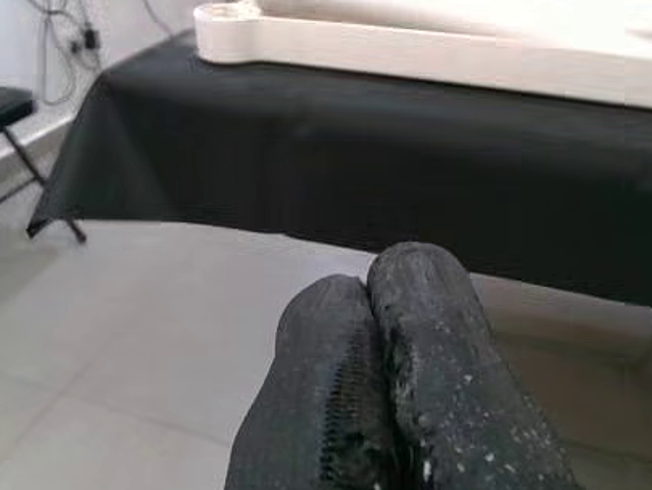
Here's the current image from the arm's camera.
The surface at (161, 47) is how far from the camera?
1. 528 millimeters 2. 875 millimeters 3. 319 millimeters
1
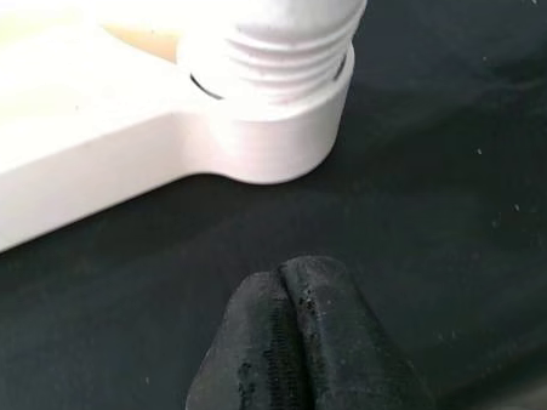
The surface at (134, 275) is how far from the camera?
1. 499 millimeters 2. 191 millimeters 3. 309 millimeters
2
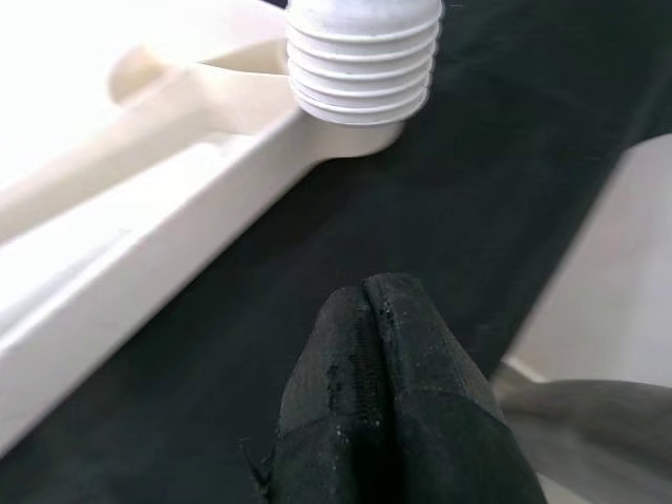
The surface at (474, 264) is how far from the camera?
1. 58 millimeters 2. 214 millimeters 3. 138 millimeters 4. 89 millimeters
2
